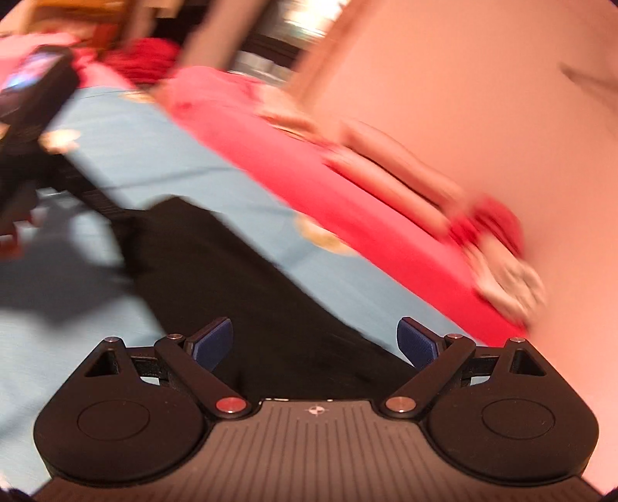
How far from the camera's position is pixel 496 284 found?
801 millimetres

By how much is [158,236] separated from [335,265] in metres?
0.255

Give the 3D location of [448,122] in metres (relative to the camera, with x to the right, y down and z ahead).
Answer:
(0.695, -0.676, 1.288)

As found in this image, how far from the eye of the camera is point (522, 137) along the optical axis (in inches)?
44.60

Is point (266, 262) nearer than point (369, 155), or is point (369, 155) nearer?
point (266, 262)

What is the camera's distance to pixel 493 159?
4.078 feet

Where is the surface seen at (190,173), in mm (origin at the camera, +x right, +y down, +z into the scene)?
(-211, -134, 447)

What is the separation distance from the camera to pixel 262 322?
0.264 m

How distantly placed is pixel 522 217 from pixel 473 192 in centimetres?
31.9

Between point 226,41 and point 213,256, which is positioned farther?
point 226,41

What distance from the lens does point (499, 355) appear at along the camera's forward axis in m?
0.075

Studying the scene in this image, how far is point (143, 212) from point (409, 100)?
1460mm

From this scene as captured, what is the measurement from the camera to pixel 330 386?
239mm

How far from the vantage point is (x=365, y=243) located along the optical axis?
0.902m

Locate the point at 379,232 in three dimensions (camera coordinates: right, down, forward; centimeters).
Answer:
(20.2, -6.2, 89.3)

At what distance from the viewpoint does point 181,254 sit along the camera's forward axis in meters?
0.279

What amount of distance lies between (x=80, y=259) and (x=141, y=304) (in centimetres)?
7.9

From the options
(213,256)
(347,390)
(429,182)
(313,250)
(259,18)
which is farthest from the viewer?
(259,18)

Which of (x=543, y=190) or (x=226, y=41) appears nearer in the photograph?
(x=543, y=190)

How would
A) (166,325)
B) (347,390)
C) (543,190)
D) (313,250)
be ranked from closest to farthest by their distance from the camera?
(166,325) → (347,390) → (313,250) → (543,190)

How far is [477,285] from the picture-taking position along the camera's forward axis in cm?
82.9

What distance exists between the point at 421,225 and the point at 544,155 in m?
0.935

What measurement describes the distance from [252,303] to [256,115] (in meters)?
1.082
